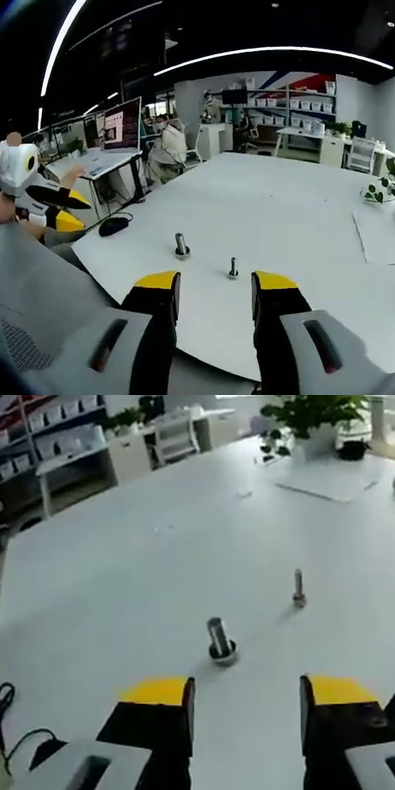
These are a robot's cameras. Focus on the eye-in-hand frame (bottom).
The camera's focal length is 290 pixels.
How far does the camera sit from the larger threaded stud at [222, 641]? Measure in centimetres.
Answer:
34.2
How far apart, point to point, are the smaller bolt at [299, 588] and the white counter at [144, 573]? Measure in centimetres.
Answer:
31.0
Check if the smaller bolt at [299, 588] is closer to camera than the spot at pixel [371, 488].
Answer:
Yes
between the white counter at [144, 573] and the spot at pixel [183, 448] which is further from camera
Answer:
spot at pixel [183, 448]
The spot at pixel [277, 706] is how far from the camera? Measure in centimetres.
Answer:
30.0
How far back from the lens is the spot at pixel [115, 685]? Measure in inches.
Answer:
14.7
